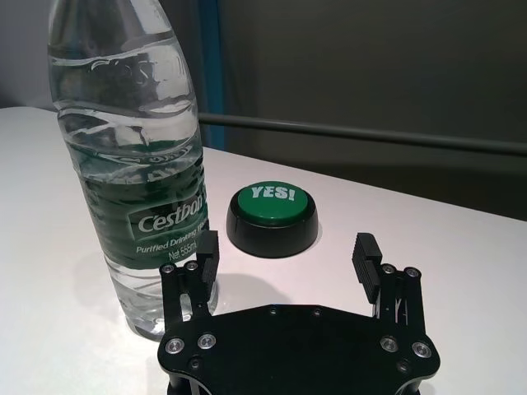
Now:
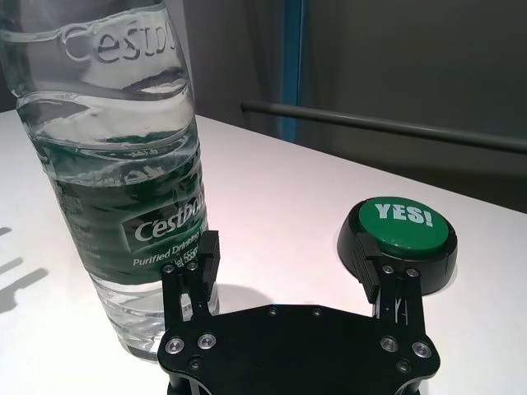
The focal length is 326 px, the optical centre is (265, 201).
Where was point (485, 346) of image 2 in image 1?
[326, 285]
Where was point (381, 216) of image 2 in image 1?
[254, 196]
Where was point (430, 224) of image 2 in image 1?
[292, 198]
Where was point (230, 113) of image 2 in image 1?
hidden
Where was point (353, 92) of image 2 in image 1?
[269, 99]
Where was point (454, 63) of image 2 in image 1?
[347, 71]
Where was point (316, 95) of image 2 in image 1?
[238, 103]
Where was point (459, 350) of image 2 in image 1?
[307, 290]
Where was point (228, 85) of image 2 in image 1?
hidden
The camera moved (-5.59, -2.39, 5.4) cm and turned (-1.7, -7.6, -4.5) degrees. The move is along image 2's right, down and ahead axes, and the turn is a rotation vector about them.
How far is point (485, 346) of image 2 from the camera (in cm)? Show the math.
Same point in image 1: (326, 285)
Lens distortion: small
Without the rotation = (326, 285) rotated by (1.7, 7.6, 4.5) degrees = (365, 284)
Parallax in x = 365 − 485 = -120 px
Pixels from centre = 365 − 265 = 100 px
Depth = (focal length × move right − pixels from centre × move ahead) ÷ parallax = (326 × (-5.59) − 100 × 5.4) ÷ (-120) = (-1822.34 − 540) ÷ (-120) = -2362.34 ÷ (-120) = 19.7 cm
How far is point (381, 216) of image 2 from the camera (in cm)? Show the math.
Same point in image 1: (254, 196)
Lens distortion: small
Without the rotation = (254, 196) rotated by (1.7, 7.6, 4.5) degrees = (298, 187)
Parallax in x = 298 − 381 = -83 px
Pixels from centre = 298 − 265 = 33 px
Depth = (focal length × move right − pixels from centre × move ahead) ÷ parallax = (326 × (-5.59) − 33 × 5.4) ÷ (-83) = (-1822.34 − 178.2) ÷ (-83) = -2000.54 ÷ (-83) = 24.1 cm
